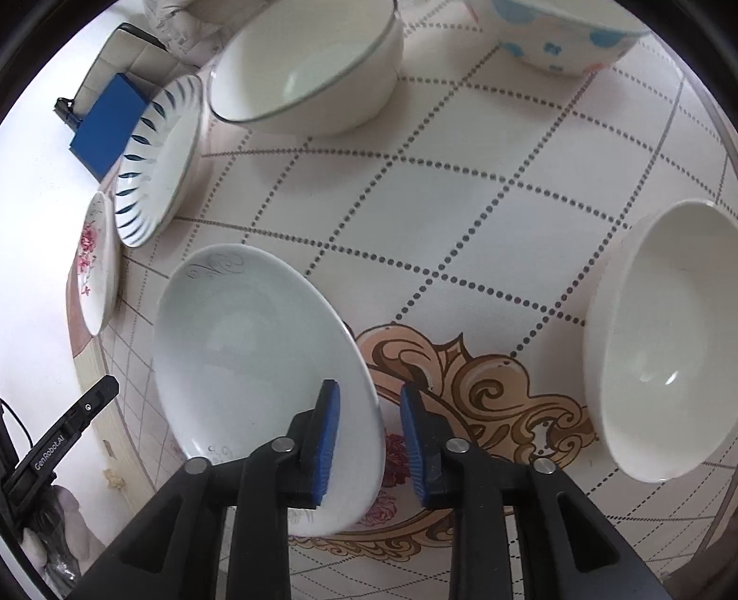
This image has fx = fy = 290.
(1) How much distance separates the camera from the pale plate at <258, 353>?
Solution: 0.167 m.
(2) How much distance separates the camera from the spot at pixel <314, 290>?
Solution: 0.132 m.
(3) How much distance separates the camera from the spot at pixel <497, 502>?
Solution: 0.050 m.
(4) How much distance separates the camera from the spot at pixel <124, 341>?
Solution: 0.284 m.
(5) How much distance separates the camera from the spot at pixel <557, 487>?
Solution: 0.051 m.
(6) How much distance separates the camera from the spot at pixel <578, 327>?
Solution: 0.117 m.
